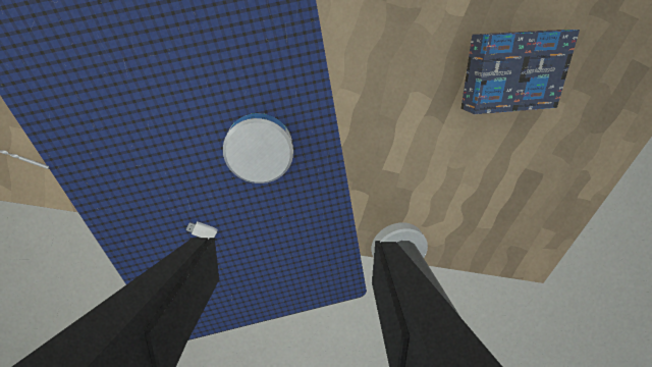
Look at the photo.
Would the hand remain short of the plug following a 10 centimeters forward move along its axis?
yes
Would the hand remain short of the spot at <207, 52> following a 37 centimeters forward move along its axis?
no
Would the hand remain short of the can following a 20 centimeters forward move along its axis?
yes
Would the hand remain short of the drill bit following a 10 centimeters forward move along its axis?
yes
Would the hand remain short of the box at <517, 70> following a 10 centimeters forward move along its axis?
yes
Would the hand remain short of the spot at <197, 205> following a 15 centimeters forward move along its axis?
yes
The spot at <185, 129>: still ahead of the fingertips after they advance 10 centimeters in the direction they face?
yes
